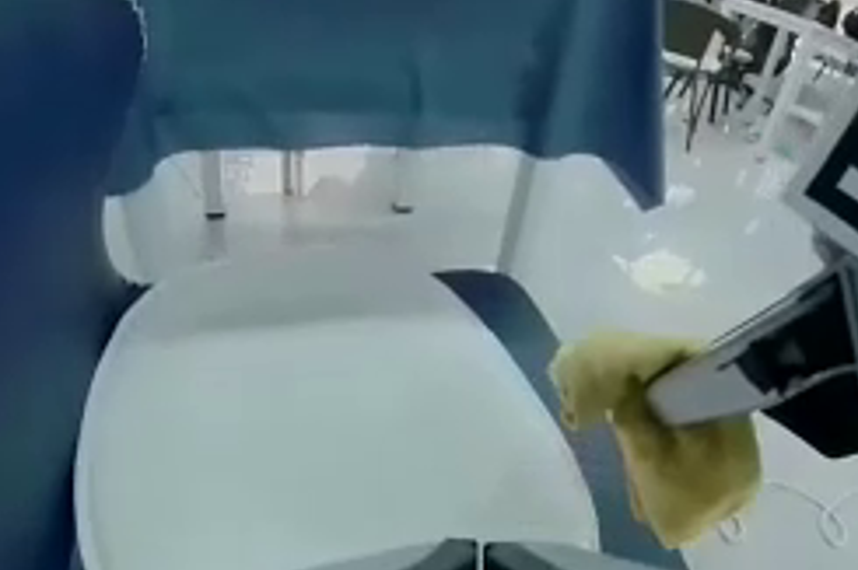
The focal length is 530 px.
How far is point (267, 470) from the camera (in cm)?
29.6
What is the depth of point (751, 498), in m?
0.243
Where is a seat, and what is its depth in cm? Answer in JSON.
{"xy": [306, 456], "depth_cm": 30.9}
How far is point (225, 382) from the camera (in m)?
0.339
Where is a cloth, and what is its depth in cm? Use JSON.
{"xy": [660, 435], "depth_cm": 25.4}
